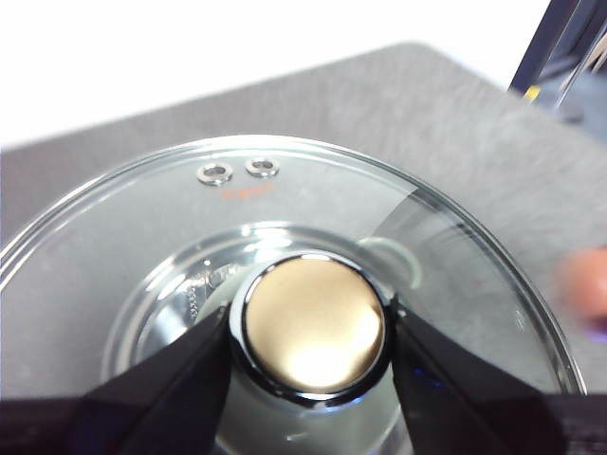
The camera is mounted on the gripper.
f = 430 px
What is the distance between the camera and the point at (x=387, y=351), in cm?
About 11.2 centimeters
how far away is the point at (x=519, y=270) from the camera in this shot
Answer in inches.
About 7.1 inches
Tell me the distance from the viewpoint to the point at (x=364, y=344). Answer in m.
About 0.103 meters
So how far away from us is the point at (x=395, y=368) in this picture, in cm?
About 11.2 centimeters
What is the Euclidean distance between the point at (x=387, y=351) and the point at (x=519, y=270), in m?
About 0.097 meters
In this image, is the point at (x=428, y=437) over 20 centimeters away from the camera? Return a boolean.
False
